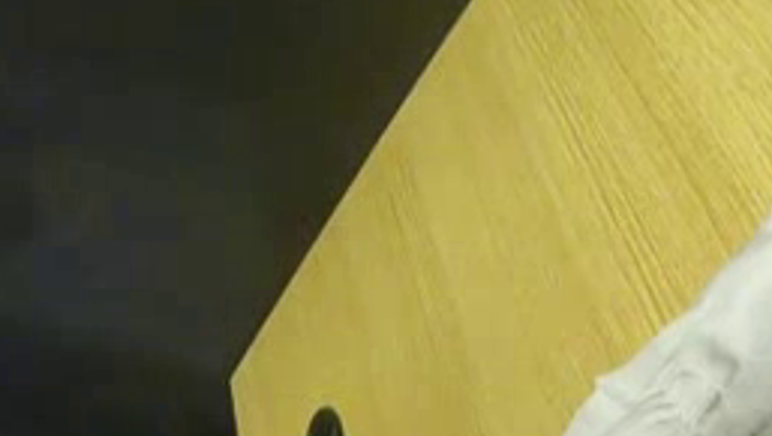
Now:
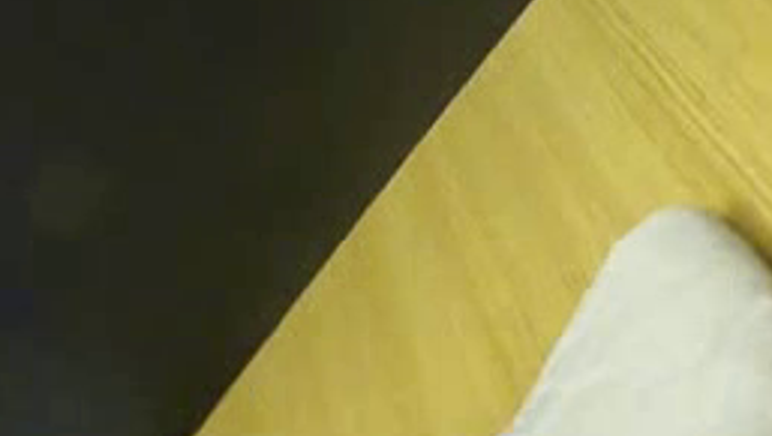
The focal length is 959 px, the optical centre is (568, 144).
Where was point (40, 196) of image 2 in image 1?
out of view
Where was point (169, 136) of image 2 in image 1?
out of view
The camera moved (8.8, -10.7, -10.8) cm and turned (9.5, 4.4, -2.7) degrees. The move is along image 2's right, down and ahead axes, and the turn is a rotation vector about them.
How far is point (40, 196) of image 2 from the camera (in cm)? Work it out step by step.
Same point in image 1: out of view, so can't triangulate
Depth ≈ 46.4 cm
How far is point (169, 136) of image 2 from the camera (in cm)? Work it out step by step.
Same point in image 1: out of view, so can't triangulate
Depth ≈ 48.0 cm
